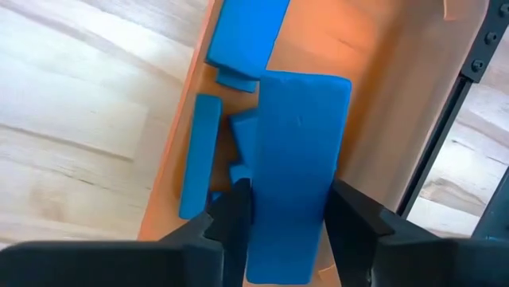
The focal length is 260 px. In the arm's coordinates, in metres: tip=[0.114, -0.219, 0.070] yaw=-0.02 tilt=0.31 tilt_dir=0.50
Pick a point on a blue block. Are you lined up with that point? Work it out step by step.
Blue block: pixel (296, 172)
Going straight down, the gripper lands at: (282, 188)
Error right in the picture ≈ -0.002 m
Error up in the picture ≈ 0.014 m
Picture right, in the arm's axes = (cos(yaw), sin(yaw)) = (cos(-0.02), sin(-0.02)) = (1.000, -0.020)
Picture up, in the arm's axes = (-sin(yaw), cos(yaw)) = (0.020, 1.000)
Move = error right × picture right + error up × picture up = -0.002 × (1.000, -0.020) + 0.014 × (0.020, 1.000) = (-0.002, 0.014) m
New position = tip + move = (0.114, -0.219) + (-0.002, 0.014) = (0.112, -0.205) m
Distance to move = √((-0.002)² + 0.014²) = 0.014 m
Lined up (within 0.02 m)? 0.014 < 0.02, so yes
